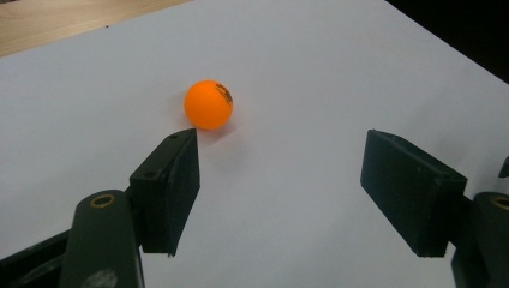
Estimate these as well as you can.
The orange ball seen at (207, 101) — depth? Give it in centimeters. 20.0 centimeters.
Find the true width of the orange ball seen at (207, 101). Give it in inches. 1.5 inches.
